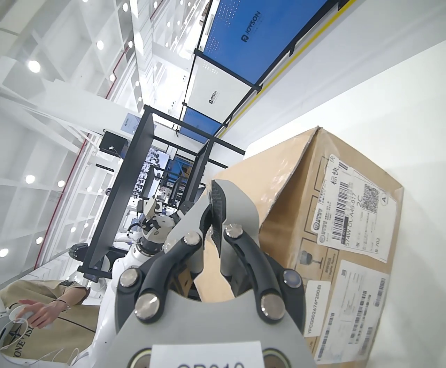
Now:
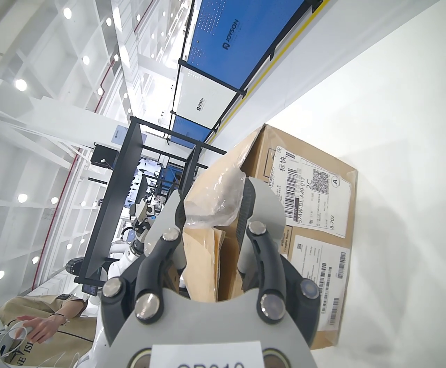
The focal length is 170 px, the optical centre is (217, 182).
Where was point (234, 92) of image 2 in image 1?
[249, 87]
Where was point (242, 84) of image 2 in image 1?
[258, 79]
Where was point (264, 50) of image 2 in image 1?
[284, 45]
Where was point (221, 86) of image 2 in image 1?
[236, 80]
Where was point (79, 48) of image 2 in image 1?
[94, 33]
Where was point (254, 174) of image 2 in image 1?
[302, 186]
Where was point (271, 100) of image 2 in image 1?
[287, 98]
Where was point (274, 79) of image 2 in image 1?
[291, 76]
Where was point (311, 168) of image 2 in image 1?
[363, 183]
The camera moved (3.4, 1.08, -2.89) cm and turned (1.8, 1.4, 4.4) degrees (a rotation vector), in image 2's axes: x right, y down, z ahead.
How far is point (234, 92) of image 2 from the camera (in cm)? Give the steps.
In image 1: (249, 87)
Lens distortion: small
Corrected for the turn = (249, 87) rotated by (-1.8, -1.4, -4.4) degrees = (237, 92)
Parallax in x = 237 − 234 = 3 px, too small to triangulate
Estimated depth ≈ 269.3 cm
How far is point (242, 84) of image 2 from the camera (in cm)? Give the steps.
In image 1: (258, 79)
Lens distortion: small
Corrected for the turn = (258, 79) rotated by (-1.8, -1.4, -4.4) degrees = (245, 84)
Parallax in x = 245 − 242 = 3 px, too small to triangulate
Estimated depth ≈ 258.7 cm
